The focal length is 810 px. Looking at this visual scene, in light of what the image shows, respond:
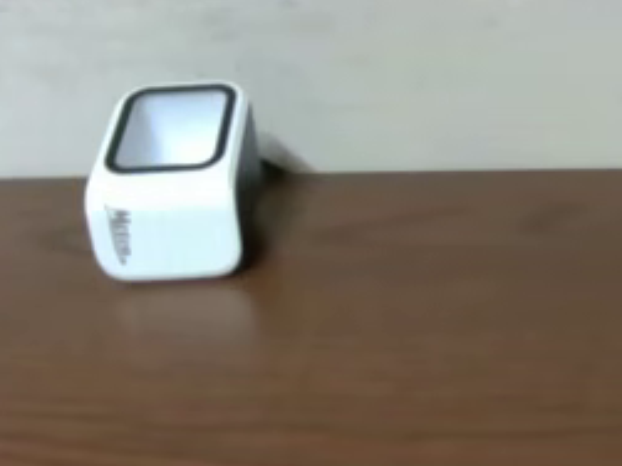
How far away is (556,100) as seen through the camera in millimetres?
553

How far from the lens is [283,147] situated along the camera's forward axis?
2.057 feet

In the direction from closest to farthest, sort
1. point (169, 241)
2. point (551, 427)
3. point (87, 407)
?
point (551, 427)
point (87, 407)
point (169, 241)

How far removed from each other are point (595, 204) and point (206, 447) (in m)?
0.304

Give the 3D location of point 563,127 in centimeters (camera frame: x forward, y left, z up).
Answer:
(56.1, -18.1, 7.7)

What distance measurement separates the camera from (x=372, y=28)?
1.858 feet

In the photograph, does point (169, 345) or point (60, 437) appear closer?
point (60, 437)

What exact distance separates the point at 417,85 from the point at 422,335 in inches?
8.81

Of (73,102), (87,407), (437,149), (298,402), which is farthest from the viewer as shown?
(73,102)

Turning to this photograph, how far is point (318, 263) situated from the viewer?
505 millimetres

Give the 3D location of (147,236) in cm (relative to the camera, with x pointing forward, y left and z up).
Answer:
(49.3, 9.1, -0.3)

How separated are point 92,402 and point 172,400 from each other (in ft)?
0.128

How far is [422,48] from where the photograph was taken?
56.3 centimetres

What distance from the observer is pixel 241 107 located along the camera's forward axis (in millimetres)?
529

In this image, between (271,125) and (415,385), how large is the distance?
11.50 inches

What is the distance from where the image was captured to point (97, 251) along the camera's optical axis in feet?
1.651

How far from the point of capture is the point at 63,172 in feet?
2.254

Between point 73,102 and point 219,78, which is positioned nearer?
point 219,78

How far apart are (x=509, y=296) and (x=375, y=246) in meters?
0.105

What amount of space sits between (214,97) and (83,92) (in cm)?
15.3

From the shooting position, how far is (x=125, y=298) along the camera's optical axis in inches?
19.76

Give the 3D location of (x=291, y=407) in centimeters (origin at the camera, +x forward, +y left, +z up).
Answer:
(38.5, 0.8, -8.2)

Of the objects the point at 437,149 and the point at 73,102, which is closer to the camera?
the point at 437,149
